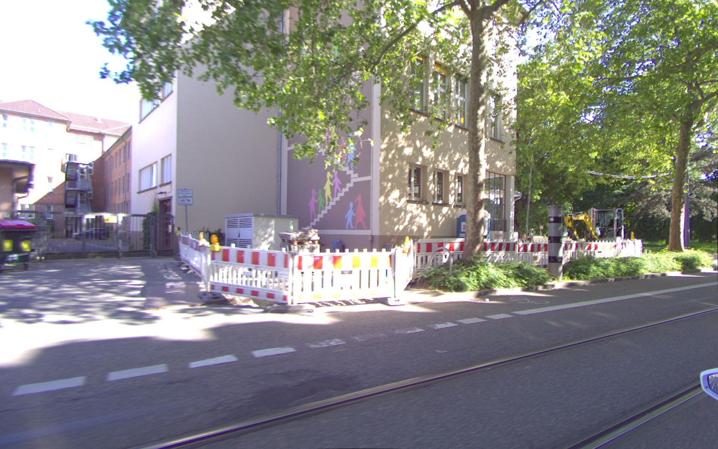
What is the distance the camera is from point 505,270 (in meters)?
10.2

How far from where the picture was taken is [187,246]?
11211mm

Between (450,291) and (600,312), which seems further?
(450,291)

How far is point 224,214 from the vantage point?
52.9 ft

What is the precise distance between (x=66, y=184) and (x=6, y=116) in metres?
11.5

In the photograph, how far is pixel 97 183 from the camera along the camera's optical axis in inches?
2639

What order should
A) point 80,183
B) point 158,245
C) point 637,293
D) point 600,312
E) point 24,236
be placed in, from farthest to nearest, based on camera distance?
point 80,183, point 158,245, point 24,236, point 637,293, point 600,312

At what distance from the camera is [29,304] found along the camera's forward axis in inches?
266

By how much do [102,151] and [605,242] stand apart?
78.9 m

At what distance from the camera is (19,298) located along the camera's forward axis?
23.3 feet

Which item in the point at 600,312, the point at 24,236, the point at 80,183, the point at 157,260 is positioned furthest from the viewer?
the point at 80,183

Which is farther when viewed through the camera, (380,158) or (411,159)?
(411,159)

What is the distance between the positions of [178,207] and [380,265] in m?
12.4

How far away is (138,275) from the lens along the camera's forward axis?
413 inches

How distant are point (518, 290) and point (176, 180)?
14.8 meters

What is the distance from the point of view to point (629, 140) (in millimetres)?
18147

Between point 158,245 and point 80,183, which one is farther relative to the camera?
point 80,183

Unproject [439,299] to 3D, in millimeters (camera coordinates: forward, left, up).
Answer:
(8212, -1740, -1547)

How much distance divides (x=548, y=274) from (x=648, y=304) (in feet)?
12.0

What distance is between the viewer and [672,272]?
554 inches

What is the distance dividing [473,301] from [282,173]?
14.1 meters

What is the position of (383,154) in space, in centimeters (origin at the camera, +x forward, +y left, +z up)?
(1461, -85, 277)

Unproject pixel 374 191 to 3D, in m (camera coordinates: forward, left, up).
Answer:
(14.51, -0.51, 1.35)
